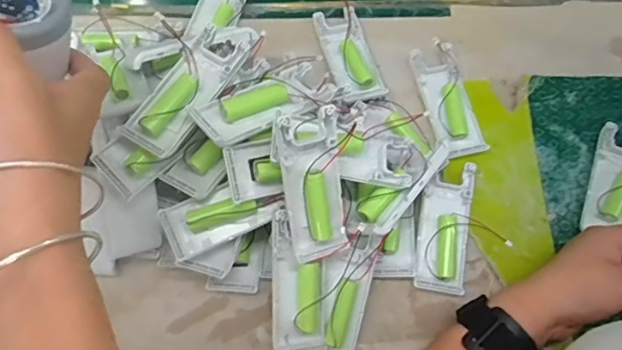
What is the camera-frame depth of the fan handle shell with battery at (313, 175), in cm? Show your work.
Edge pixels: (301, 115), (313, 260)
Physical size parallel to the image plane ≈ 9.6 cm
Apparent size = sqrt((313 - 301)^2 + (260 - 115)^2) = 145 px
Focal length ≈ 530 px
Depth = focal length * physical size / apparent size = 530 * 9.6 / 145 = 35.1 cm
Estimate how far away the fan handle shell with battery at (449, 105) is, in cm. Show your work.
Edge pixels: (435, 37), (478, 153)
Physical size parallel to the image plane ≈ 10.7 cm
Apparent size = sqrt((478 - 435)^2 + (153 - 37)^2) = 124 px
Depth = focal length * physical size / apparent size = 530 * 10.7 / 124 = 45.7 cm
